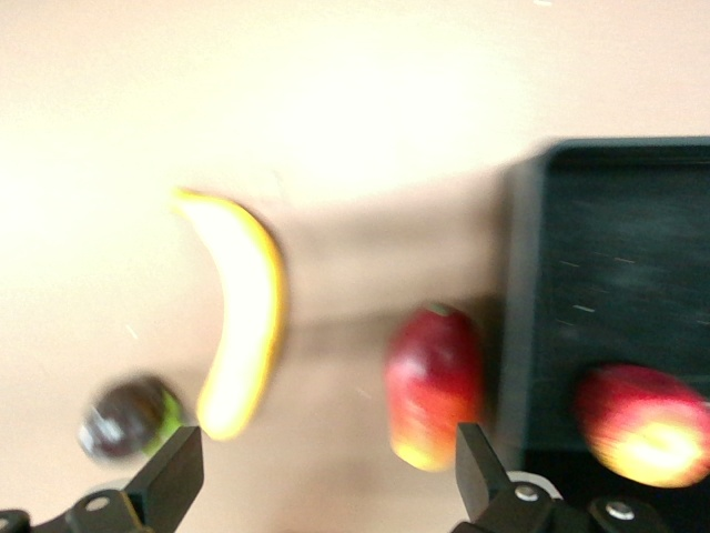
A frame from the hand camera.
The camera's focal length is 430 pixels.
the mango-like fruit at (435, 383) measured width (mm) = 68
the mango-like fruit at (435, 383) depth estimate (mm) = 274
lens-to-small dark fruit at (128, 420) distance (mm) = 311
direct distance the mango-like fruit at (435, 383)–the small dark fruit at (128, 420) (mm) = 223
